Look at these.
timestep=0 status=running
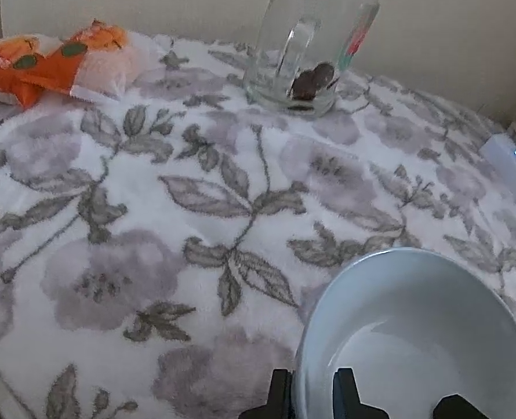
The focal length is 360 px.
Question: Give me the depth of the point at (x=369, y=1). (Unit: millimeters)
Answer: 235 millimeters

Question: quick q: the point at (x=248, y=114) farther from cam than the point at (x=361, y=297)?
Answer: Yes

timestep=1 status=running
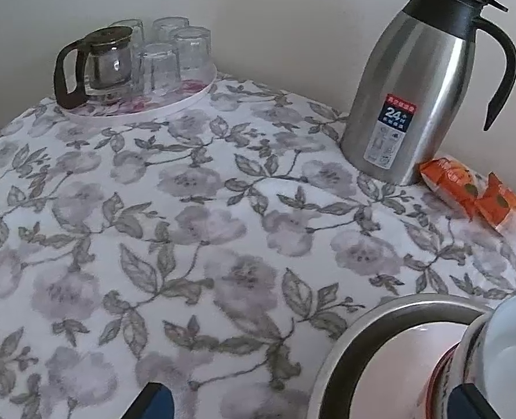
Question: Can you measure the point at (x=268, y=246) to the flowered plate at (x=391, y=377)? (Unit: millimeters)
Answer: 175 millimeters

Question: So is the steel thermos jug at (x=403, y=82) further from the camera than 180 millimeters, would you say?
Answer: Yes

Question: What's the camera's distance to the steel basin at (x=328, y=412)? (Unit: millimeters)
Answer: 182 millimeters

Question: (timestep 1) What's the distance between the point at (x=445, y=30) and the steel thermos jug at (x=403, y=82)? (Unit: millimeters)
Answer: 80 millimeters

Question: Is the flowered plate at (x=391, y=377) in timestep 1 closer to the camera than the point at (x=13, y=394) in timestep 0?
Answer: No

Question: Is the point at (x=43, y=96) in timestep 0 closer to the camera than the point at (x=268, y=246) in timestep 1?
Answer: Yes

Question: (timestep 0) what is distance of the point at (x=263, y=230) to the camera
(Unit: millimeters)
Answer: 213 millimeters

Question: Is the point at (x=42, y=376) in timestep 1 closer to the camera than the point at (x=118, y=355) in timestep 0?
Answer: No

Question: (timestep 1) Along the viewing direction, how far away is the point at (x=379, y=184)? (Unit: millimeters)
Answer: 434 millimeters

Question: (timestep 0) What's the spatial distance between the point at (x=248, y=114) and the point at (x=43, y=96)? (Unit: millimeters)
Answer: 176 millimeters

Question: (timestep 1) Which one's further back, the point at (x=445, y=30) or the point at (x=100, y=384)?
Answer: The point at (x=445, y=30)

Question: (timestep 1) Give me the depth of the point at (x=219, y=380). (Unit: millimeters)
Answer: 245 millimeters

